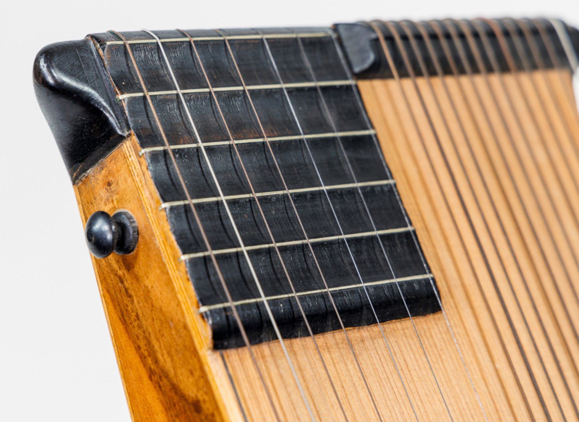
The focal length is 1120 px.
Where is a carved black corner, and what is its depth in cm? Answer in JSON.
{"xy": [79, 103], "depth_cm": 27.8}
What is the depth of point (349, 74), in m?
0.315
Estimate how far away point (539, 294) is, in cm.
30.0
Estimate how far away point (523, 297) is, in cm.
29.9
